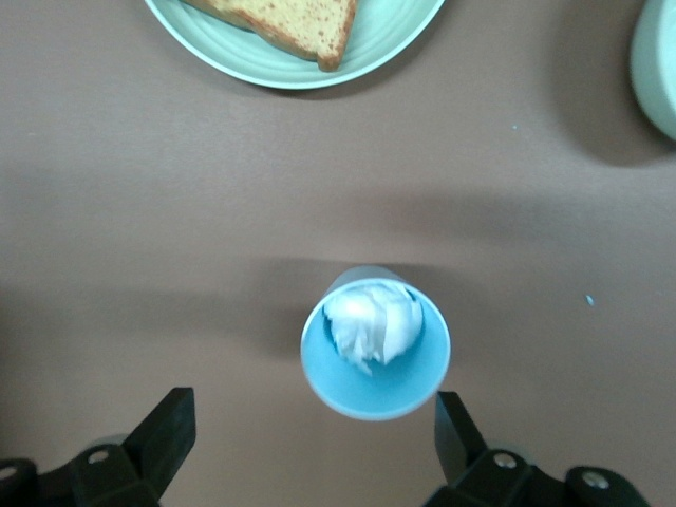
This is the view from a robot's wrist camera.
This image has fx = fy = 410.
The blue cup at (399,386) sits 9 cm from the gripper's fingertips.
